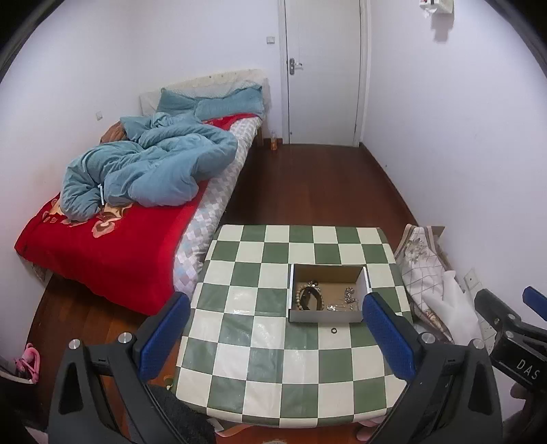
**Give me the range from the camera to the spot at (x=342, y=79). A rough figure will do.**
173 cm

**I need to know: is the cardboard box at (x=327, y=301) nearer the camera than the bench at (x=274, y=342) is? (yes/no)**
No

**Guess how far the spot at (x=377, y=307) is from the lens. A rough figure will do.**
9 cm

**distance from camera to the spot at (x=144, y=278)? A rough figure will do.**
57 cm

